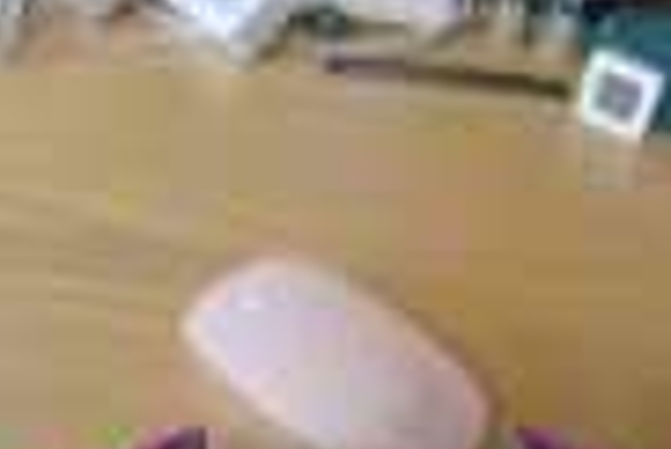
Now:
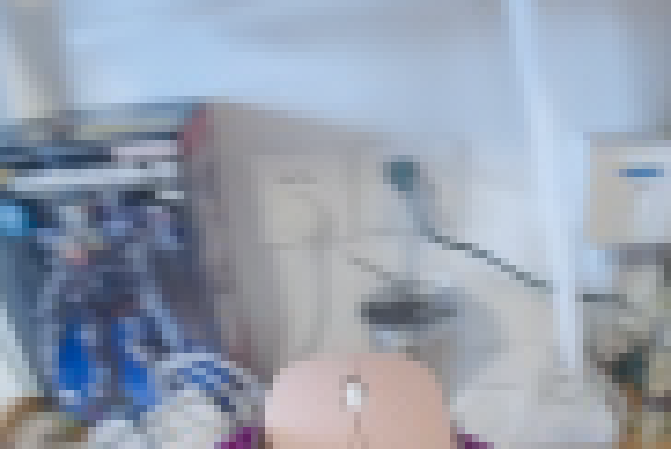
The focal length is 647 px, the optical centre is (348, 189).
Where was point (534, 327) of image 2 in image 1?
out of view
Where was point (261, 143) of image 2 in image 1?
out of view
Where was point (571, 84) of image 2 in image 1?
out of view
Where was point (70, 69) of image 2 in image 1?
out of view
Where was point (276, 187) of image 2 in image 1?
out of view
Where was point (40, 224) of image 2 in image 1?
out of view
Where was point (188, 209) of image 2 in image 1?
out of view
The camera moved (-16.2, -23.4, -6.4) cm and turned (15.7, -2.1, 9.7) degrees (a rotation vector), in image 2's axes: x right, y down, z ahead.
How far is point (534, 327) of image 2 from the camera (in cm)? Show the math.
Same point in image 1: out of view, so can't triangulate
Depth by eye ≈ 63.5 cm
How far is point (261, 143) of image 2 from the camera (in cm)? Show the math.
Same point in image 1: out of view, so can't triangulate
Depth by eye ≈ 56.1 cm
